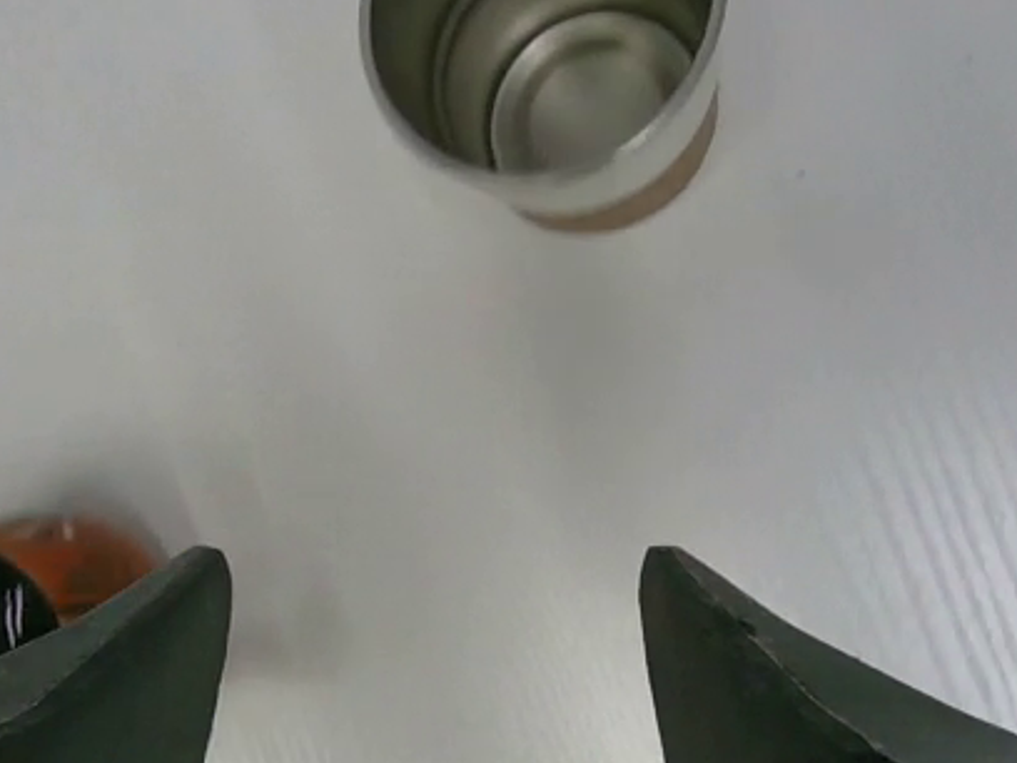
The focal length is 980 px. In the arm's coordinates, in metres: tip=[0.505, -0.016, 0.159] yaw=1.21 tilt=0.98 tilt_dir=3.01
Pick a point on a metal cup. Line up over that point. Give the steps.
Metal cup: at (544, 18)
Where the gripper would land: (588, 539)
Gap right in the picture ≈ -0.006 m
Gap up in the picture ≈ 0.142 m
Picture right, in the arm's axes = (cos(yaw), sin(yaw)) = (cos(1.21), sin(1.21)) = (0.353, 0.936)
Picture up, in the arm's axes = (-sin(yaw), cos(yaw)) = (-0.936, 0.353)
Move = gap right × picture right + gap up × picture up = -0.006 × (0.353, 0.936) + 0.142 × (-0.936, 0.353) = (-0.135, 0.045) m
Target = tip + move = (0.505, -0.016) + (-0.135, 0.045) = (0.370, 0.029) m
Distance to move = √((-0.135)² + 0.045²) = 0.142 m
Lined up to begin with (within 0.02 m)? 0.142 ≥ 0.02, so no
